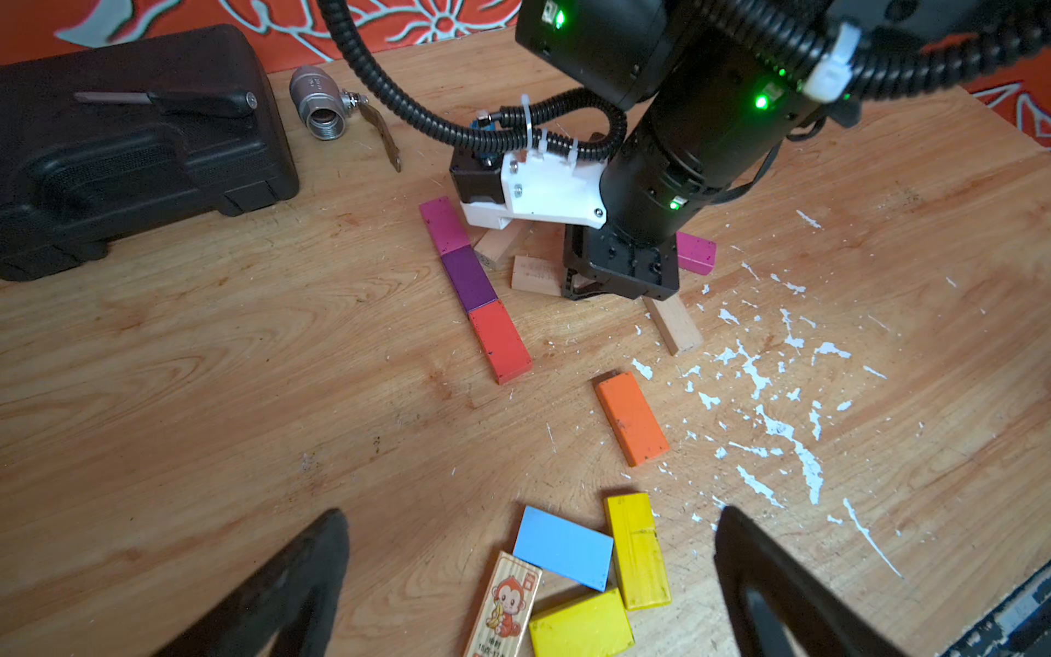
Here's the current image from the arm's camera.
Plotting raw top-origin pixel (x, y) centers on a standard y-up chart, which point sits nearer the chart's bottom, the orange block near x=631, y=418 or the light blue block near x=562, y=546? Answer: the orange block
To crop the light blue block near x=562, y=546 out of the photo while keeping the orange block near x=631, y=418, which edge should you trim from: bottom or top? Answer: bottom
